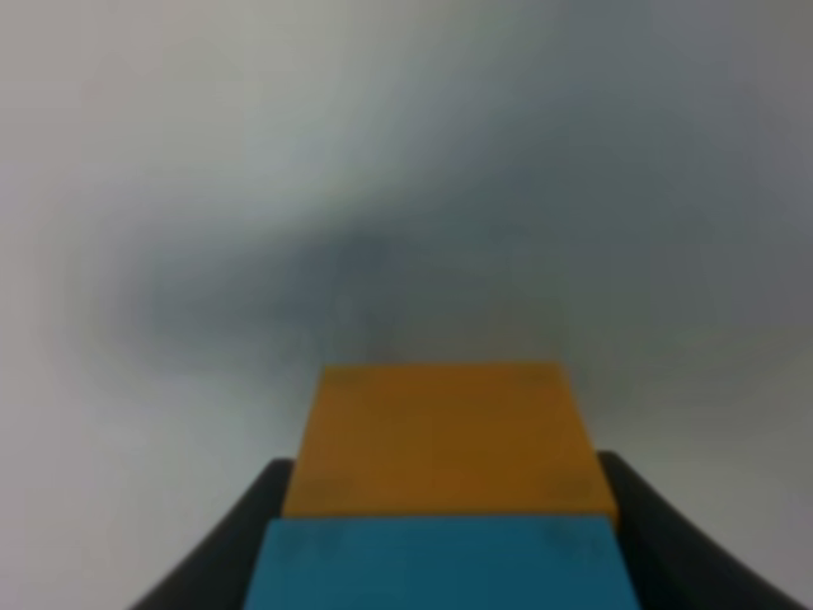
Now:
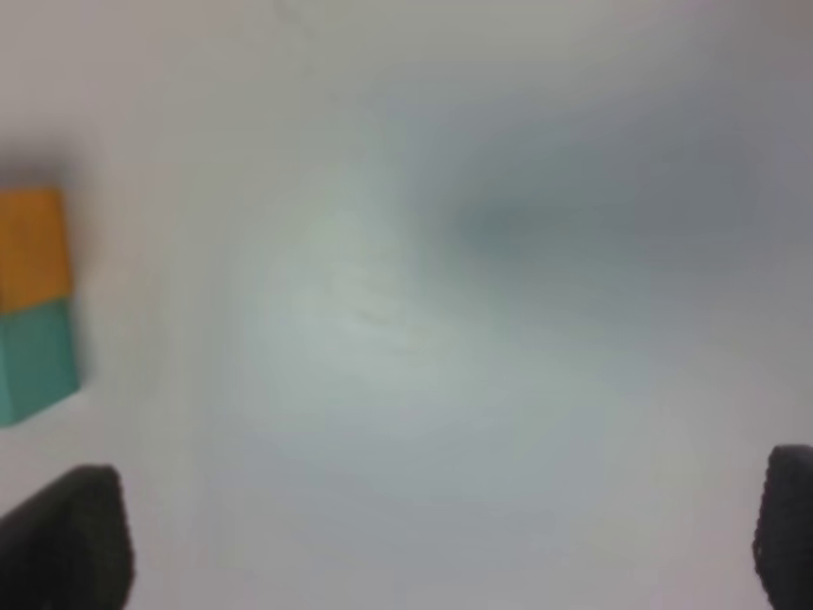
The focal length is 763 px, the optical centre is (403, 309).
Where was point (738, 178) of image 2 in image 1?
out of view
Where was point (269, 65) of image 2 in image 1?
out of view
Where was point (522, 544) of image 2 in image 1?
out of view
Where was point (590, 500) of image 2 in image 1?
out of view
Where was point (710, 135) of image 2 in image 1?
out of view
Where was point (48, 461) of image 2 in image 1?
out of view
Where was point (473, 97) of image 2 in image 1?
out of view
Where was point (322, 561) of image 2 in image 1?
out of view
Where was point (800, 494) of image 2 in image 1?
on the gripper
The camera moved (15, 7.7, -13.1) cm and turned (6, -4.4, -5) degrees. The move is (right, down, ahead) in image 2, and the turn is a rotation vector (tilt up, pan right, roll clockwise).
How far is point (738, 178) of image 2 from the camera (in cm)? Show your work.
Same point in image 1: out of view, so can't triangulate
Estimated depth: about 24.0 cm
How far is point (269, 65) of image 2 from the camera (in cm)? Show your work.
Same point in image 1: out of view, so can't triangulate
Estimated depth: about 25.4 cm
